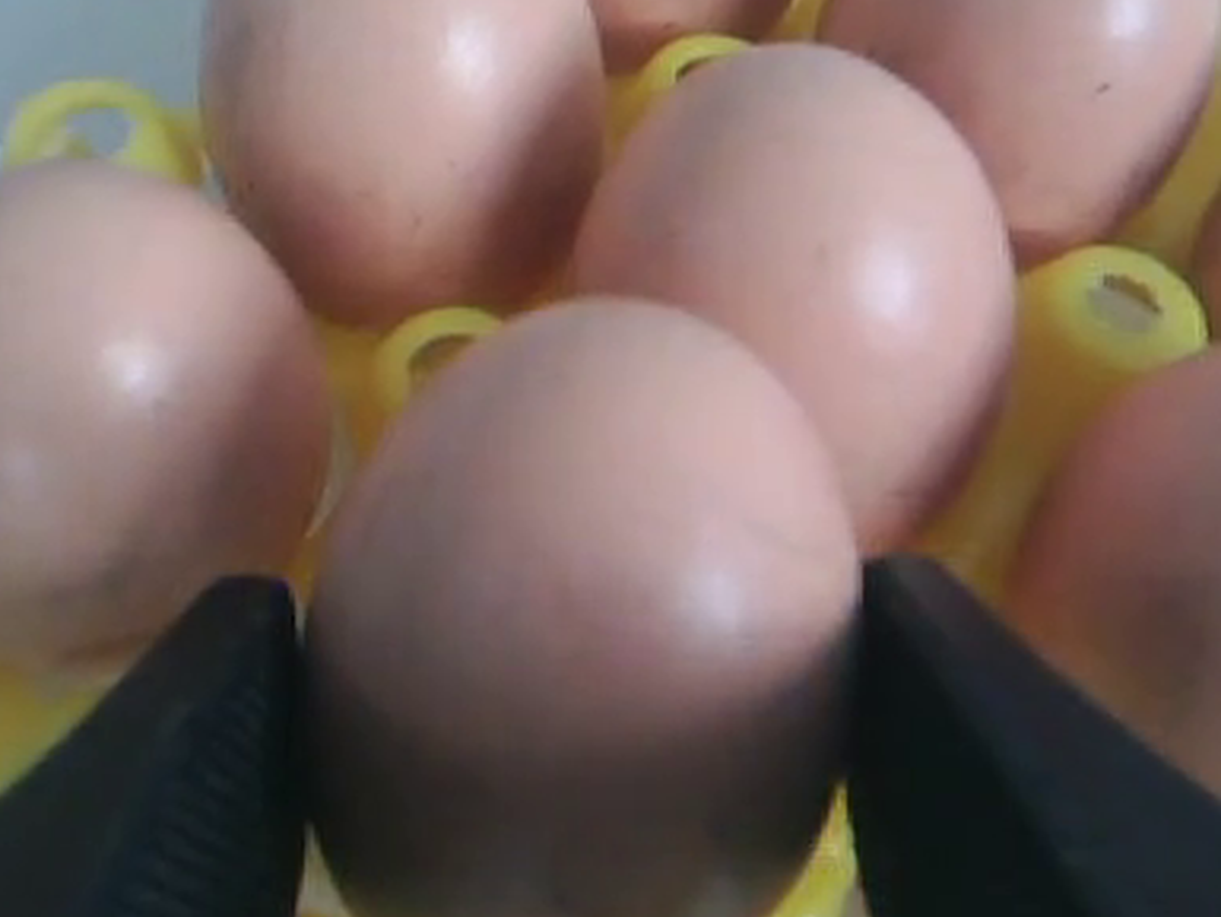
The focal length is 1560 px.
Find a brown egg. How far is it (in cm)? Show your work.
Location: (581, 553)
Opposite edges: (307, 631), (842, 702)
Size in the image = √((842 - 307)² + (702 - 631)²) = 540 px
Real size ≈ 3.5 cm
Distance from the camera = focal length × real size / size in the image = 1560 × 3.5 / 540 = 10.1 cm
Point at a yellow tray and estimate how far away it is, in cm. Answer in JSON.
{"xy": [1057, 391], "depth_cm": 14.8}
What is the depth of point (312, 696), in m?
0.11
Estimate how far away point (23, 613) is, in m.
0.12
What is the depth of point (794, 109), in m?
0.13
